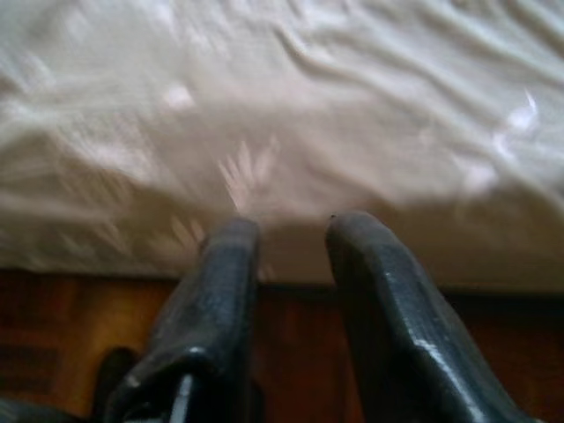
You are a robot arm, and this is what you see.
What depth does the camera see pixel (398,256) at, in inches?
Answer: I'd say 2.7 inches.
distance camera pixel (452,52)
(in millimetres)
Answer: Looks like 346 millimetres.
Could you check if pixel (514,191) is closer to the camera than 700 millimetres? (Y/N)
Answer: Y.
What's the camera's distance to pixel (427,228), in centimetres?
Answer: Somewhere near 32.8 centimetres.
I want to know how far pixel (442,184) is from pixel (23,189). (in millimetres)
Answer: I'd say 373 millimetres.
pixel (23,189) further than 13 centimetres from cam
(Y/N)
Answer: Y.
